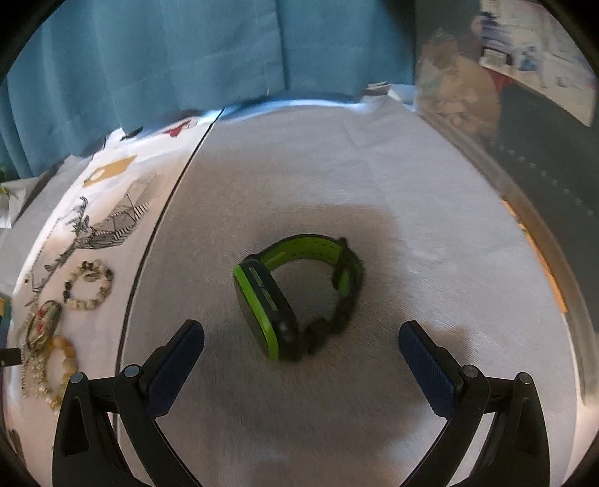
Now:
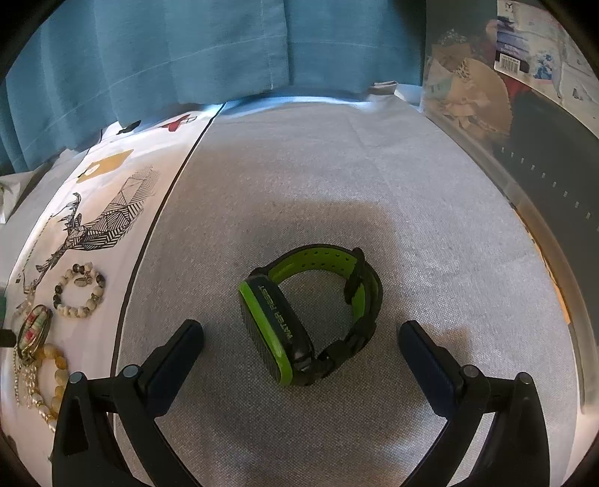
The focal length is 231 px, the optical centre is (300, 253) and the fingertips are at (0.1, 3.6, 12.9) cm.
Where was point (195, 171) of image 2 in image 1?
[197, 174]
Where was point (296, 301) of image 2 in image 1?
[287, 286]
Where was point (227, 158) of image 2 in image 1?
[226, 162]
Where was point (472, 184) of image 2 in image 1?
[460, 178]
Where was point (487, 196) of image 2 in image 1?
[476, 189]
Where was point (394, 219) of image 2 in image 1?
[381, 213]
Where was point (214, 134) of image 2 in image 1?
[214, 139]
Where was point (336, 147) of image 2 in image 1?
[328, 148]
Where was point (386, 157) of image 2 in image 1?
[376, 156]
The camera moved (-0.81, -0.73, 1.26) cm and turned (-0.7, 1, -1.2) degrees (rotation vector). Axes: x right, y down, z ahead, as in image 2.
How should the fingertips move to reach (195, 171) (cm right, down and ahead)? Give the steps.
Match in image 1: (197, 174)
Lens distortion: too large to triangulate
Depth by eye ≈ 20.2 cm
Right of the camera ≈ -10.3 cm
Down from the camera ≈ -8.1 cm
From the fingertips = (right, down, depth) - fingertips = (-10.3, -8.1, 20.2) - (0.1, 3.6, 12.9) = (-10.4, -11.7, 7.3) cm
Between the fingers? no
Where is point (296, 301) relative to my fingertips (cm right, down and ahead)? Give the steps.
Match in image 1: (287, 286)
Lens distortion: small
Without the rotation = (287, 286) rotated by (0.7, -1, 1.2) degrees = (282, 283)
Parallax in y = 283 - 301 = -18 px
Pixels from centre = 283 - 253 = 30 px
Depth = (focal length · move down - pixels from centre · move ahead) / parallax = (231 · (-0.73) - 30 · 1.26) / (-18) = (-168.63 - 37.8) / (-18) = -206.43 / (-18) = 11.5 cm
Right of the camera = (x - centre x) · depth / focal length = (296 - 300) · 11.5 / 231 = -0.2 cm
Down from the camera = (y - centre y) · depth / focal length = (301 - 253) · 11.5 / 231 = 2.4 cm
From the fingertips = (right, down, depth) - fingertips = (-0.2, 2.4, 11.5) - (0.1, 3.6, 12.9) = (-0.3, -1.2, -1.4) cm
Between the fingers? maybe
